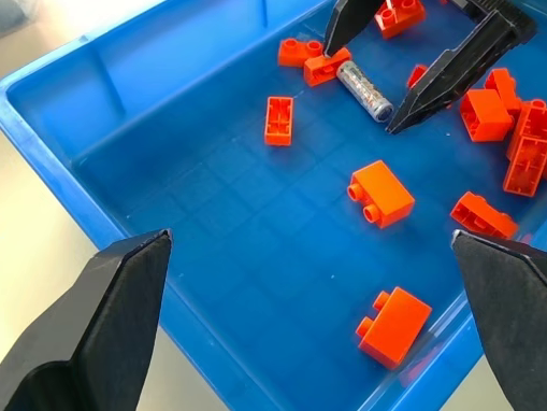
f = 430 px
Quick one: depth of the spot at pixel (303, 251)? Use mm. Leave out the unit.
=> 214
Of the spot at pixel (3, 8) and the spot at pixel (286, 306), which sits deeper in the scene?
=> spot at pixel (3, 8)
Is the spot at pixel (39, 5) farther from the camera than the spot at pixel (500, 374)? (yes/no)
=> Yes
